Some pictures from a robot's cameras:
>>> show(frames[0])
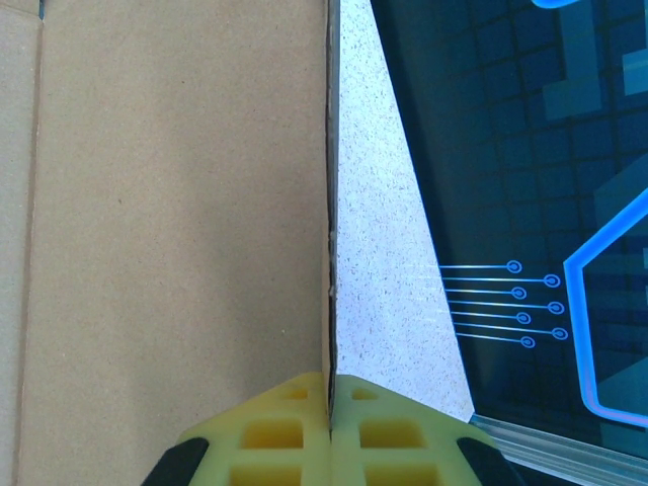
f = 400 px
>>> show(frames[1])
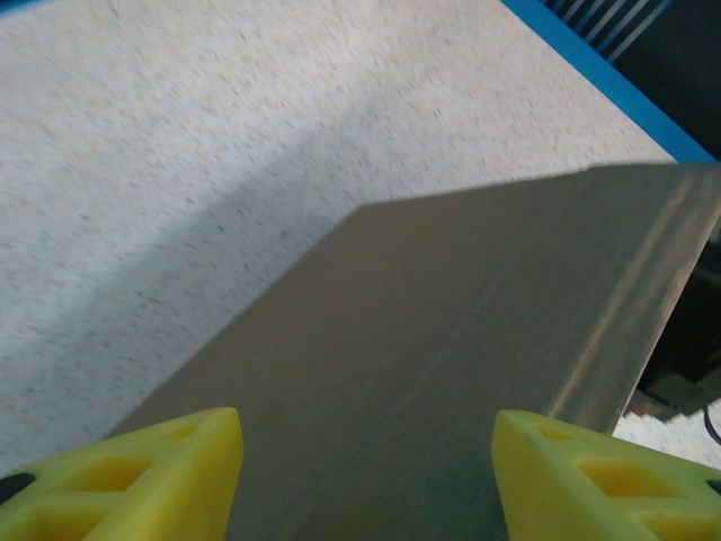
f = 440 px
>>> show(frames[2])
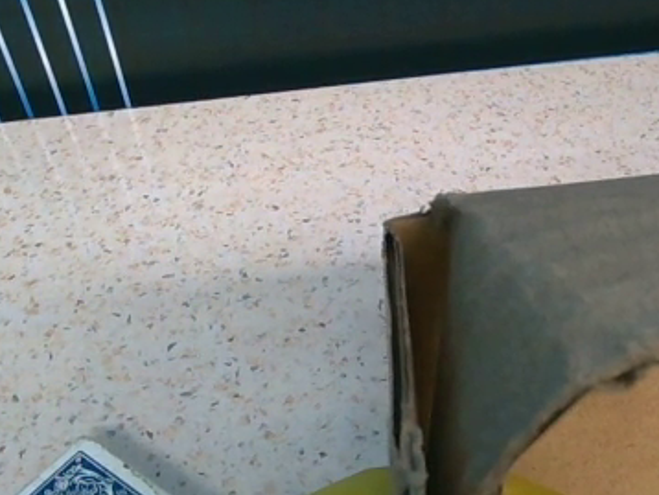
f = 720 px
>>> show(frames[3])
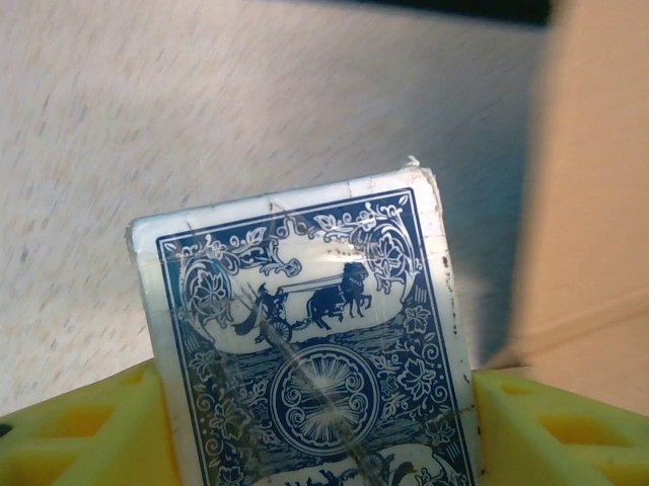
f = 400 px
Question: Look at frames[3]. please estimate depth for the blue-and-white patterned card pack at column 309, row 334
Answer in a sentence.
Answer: From where the picture was taken, the blue-and-white patterned card pack at column 309, row 334 is about 3.1 inches away.

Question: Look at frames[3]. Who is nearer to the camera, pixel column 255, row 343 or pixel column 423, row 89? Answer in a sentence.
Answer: Looking at pixel column 255, row 343 and pixel column 423, row 89, the camera sits closer to pixel column 255, row 343.

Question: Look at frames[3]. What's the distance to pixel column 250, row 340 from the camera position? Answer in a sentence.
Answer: Pixel column 250, row 340 lies at roughly 3.1 inches from the camera.

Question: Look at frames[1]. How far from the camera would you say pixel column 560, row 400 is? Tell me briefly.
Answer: The depth at pixel column 560, row 400 is 4.2 inches.

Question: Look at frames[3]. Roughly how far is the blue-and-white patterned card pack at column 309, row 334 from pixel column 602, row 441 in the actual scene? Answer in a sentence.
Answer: The blue-and-white patterned card pack at column 309, row 334 and pixel column 602, row 441 sit about 2.2 inches from each other.

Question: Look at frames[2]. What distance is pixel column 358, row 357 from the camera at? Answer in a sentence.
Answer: In camera coordinates, pixel column 358, row 357 has a depth of 11.3 inches.

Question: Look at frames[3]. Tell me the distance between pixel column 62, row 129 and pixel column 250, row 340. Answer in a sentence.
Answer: The segment joining pixel column 62, row 129 and pixel column 250, row 340 has a length of 10.3 inches.

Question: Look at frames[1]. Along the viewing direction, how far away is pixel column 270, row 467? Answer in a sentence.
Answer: In camera coordinates, pixel column 270, row 467 has a depth of 5.5 inches.

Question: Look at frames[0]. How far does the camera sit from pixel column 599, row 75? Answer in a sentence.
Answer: Along the camera's viewing axis, pixel column 599, row 75 is 13.7 inches out.

